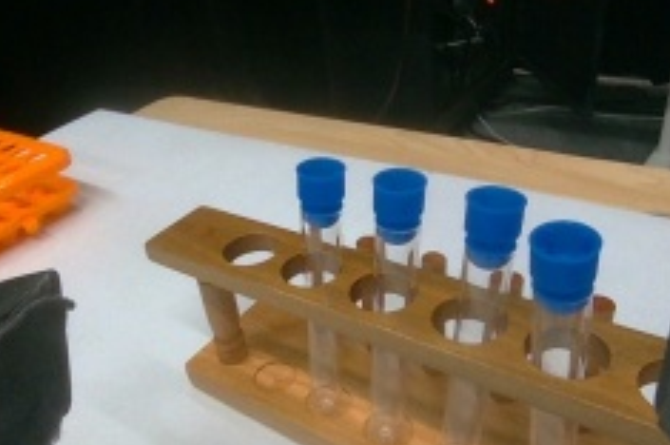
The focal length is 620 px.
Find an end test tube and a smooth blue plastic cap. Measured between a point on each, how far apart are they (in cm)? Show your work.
End test tube: at (397, 183), depth ≈ 18.4 cm
Smooth blue plastic cap: at (323, 169), depth ≈ 20.1 cm
Gap across the image ≈ 2.2 cm
Depth gap = 20.1 − 18.4 = 1.7 cm
Straight-line distance = √(gap across the image² + depth gap²) = √(2.2² + 1.7²) = 2.8 cm
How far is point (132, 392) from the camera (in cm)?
30.8
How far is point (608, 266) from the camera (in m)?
0.332
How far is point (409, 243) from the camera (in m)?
0.192
